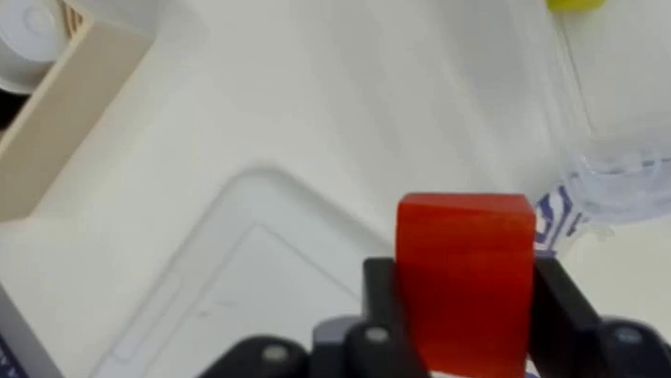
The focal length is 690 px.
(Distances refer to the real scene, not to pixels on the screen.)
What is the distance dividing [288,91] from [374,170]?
2.46 inches

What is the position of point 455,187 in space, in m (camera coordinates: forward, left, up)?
(0.359, -0.062, 0.001)

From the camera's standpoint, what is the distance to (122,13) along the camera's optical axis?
37.2cm

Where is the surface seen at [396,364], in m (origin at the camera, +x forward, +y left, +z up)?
(0.115, -0.010, -0.030)

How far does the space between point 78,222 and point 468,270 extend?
0.997 feet

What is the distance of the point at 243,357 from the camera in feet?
0.382

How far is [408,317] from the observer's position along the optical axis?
160 millimetres

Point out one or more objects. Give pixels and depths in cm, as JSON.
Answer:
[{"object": "wooden box", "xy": [74, 115], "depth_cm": 36.9}]

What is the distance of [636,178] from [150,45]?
25.8 cm

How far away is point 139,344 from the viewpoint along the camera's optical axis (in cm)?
37.8

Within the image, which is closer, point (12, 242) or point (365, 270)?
point (365, 270)

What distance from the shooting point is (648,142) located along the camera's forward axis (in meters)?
0.339

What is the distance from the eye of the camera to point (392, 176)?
0.365 metres

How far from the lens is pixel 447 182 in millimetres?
359

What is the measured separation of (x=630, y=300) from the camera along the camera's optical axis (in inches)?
13.47

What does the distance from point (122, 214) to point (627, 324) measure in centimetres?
32.0

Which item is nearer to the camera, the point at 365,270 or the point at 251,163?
the point at 365,270

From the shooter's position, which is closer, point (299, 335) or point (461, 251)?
point (461, 251)
